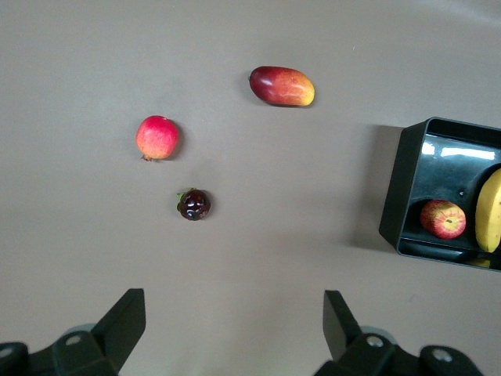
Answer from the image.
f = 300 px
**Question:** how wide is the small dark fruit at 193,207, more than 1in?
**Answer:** yes

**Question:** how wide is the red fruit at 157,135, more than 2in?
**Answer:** yes

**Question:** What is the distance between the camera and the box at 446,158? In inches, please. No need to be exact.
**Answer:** roughly 24in

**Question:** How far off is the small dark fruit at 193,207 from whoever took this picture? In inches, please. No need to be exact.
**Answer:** roughly 23in

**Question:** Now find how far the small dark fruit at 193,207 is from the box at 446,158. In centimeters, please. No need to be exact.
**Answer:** roughly 51cm

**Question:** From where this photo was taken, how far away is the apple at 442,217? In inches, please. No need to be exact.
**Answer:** roughly 22in

